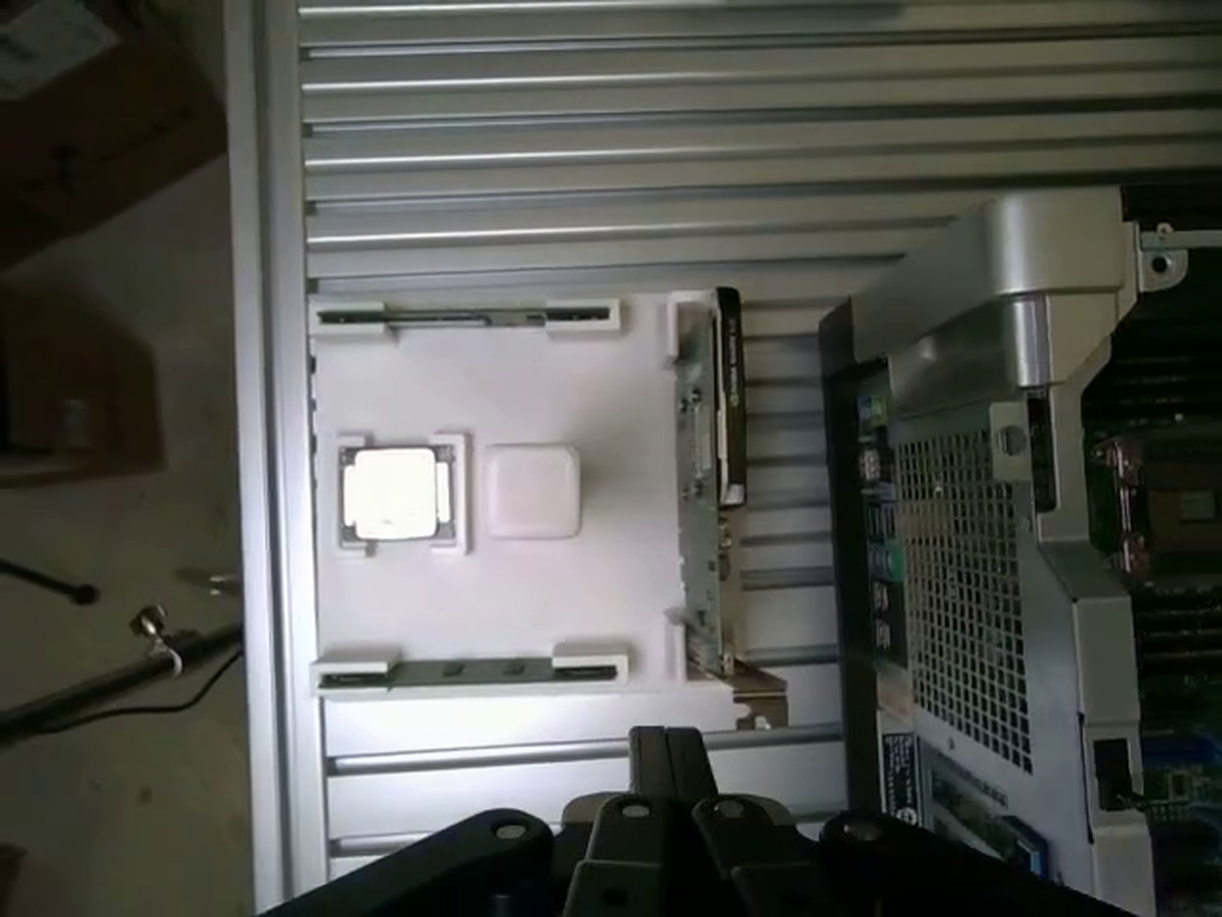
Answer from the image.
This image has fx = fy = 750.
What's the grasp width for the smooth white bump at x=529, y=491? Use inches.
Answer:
1.1 in
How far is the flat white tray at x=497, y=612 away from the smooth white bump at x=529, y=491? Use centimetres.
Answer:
15.6 cm
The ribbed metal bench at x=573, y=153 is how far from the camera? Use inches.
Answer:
15.2 in
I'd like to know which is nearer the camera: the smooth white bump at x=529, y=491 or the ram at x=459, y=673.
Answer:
the smooth white bump
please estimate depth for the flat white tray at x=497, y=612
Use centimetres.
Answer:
36.6 cm
